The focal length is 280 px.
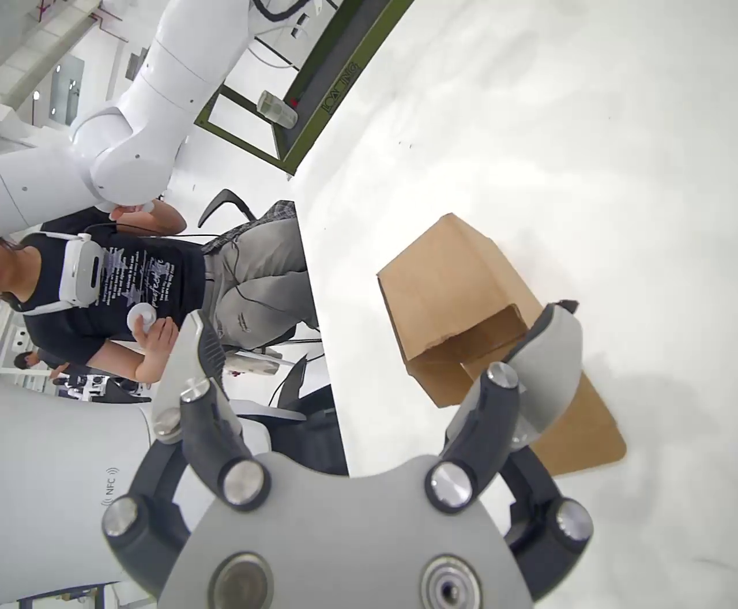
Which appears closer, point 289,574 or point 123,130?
point 289,574

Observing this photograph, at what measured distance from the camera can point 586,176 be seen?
0.662 ft

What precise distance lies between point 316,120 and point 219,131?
0.29 meters

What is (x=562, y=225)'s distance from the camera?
21.1 cm

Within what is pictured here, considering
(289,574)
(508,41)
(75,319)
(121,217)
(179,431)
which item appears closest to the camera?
(289,574)

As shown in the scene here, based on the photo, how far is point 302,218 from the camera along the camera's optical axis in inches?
20.91

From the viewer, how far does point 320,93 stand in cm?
91.1

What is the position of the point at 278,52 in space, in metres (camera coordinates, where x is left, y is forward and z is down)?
(0.363, 1.265, -1.151)

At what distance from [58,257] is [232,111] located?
3.35 m

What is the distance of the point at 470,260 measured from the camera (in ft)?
0.59

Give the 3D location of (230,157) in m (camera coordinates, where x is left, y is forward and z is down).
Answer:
(1.356, 2.973, -1.476)

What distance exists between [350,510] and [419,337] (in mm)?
147

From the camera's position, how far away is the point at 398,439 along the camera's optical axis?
300 mm

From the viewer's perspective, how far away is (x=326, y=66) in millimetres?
925

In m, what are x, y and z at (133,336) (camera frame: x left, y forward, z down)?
(0.569, 0.694, 0.114)

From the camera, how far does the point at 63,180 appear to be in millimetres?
327

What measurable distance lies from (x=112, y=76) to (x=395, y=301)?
5.82 meters

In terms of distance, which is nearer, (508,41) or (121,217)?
(508,41)

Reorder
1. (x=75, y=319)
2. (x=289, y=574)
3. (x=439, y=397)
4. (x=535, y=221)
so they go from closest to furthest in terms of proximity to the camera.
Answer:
(x=289, y=574), (x=439, y=397), (x=535, y=221), (x=75, y=319)

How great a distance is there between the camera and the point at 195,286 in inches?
29.93

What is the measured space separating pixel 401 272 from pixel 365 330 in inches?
6.36

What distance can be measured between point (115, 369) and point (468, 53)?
983mm

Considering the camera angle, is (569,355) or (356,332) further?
(356,332)
